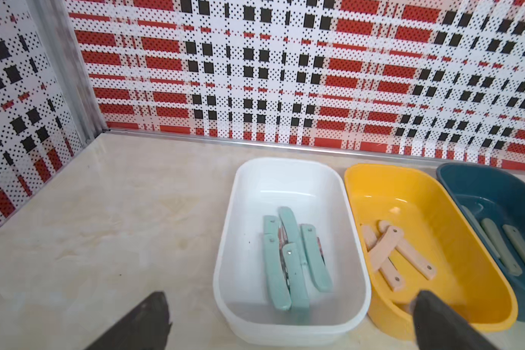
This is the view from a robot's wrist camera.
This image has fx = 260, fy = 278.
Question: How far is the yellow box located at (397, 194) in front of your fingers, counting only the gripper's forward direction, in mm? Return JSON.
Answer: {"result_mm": 323}

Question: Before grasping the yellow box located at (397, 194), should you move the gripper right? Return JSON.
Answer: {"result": true}

